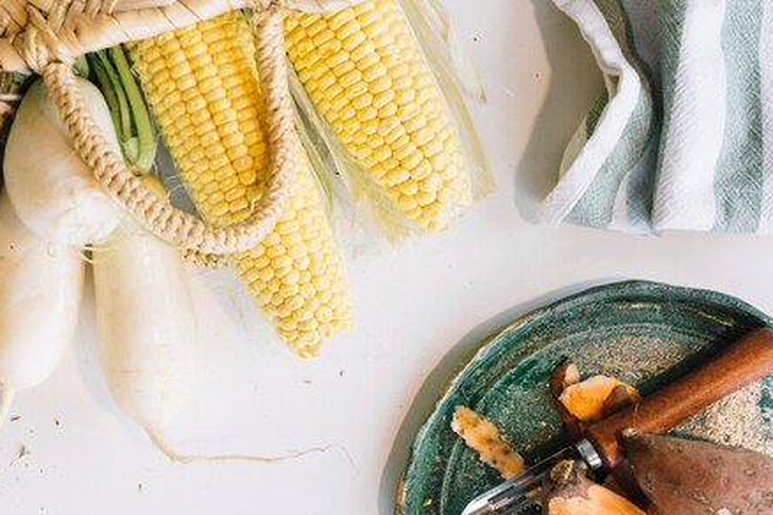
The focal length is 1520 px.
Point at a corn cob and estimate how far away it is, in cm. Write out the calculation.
Location: (235, 171)
Edges: (172, 30), (327, 337)
Size in pixels = √((327 − 172)² + (337 − 30)²) = 344 px
True size ≈ 15.2 cm
Depth = focal length × true size ÷ size in pixels = 1520 × 15.2 ÷ 344 = 67.2 cm
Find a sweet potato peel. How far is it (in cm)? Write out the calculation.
Location: (486, 441)
Edges: (454, 410), (517, 473)
Size in pixels = √((517 − 454)² + (473 − 410)²) = 89 px
True size ≈ 4.5 cm
Depth = focal length × true size ÷ size in pixels = 1520 × 4.5 ÷ 89 = 76.9 cm
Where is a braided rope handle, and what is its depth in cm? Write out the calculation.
Location: (133, 186)
Edges: (27, 55), (292, 186)
Size in pixels = √((292 − 27)² + (186 − 55)²) = 296 px
True size ≈ 12.5 cm
Depth = focal length × true size ÷ size in pixels = 1520 × 12.5 ÷ 296 = 64.2 cm
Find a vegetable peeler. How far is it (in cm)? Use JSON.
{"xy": [637, 418], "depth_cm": 72.8}
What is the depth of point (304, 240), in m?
0.68
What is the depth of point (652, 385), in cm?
74.8
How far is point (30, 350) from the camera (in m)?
0.72
